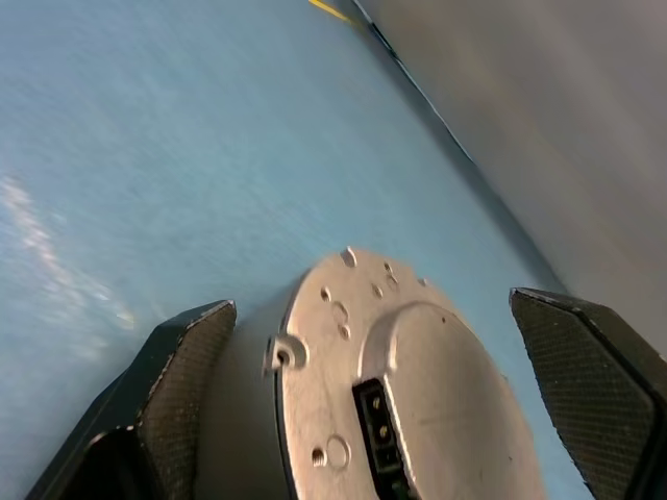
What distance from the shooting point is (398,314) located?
90 millimetres

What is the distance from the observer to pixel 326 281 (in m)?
0.09

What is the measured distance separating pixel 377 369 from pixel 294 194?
117mm

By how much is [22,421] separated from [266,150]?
13.3cm

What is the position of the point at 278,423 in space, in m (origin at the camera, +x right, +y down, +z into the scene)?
(-0.009, 0.027, 0.065)

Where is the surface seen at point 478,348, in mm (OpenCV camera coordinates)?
(37, 24, 105)

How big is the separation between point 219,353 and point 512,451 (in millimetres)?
70

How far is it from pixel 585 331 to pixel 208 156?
0.13m

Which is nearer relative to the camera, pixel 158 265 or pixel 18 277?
pixel 18 277

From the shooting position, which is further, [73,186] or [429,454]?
[73,186]

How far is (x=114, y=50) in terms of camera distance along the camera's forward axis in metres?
0.14

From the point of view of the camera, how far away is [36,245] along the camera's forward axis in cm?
9.5

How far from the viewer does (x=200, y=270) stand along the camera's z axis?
124mm

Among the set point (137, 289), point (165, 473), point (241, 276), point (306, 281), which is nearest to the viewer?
point (165, 473)

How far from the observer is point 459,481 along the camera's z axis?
7.7 cm

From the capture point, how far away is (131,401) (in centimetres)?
6.2

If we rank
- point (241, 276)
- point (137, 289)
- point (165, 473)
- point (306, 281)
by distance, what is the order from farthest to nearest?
point (241, 276) → point (137, 289) → point (306, 281) → point (165, 473)

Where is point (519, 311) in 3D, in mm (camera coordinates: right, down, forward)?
(45, 14, 100)

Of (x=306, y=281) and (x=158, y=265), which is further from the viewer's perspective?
(x=158, y=265)

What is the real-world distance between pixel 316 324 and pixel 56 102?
10.2cm

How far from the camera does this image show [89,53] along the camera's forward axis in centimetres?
13.4

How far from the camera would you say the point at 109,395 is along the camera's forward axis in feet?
0.21

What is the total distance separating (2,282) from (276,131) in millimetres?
133
